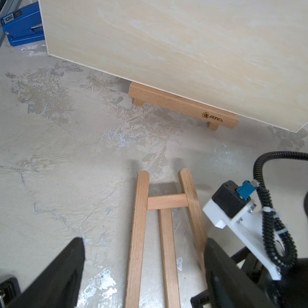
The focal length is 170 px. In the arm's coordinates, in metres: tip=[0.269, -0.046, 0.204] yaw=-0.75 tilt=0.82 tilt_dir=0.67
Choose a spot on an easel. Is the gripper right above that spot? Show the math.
Easel: at (137, 240)
Going straight down, the gripper lands at: (126, 226)
Gap right in the image ≈ 0.015 m
Gap up in the image ≈ -0.018 m
Image right, in the arm's axes = (cos(yaw), sin(yaw)) = (cos(-0.75), sin(-0.75)) = (0.732, -0.682)
Image up, in the arm's axes = (-sin(yaw), cos(yaw)) = (0.682, 0.732)
Move = gap right · image right + gap up · image up = 0.015 · (0.732, -0.682) + (-0.018) · (0.682, 0.732) = (-0.001, -0.023) m
Goal = tip + move = (0.269, -0.046) + (-0.001, -0.023) = (0.268, -0.069) m
Distance to move = √((-0.001)² + (-0.023)²) = 0.023 m
Lined up (within 0.02 m)? 0.023 ≥ 0.02, so no
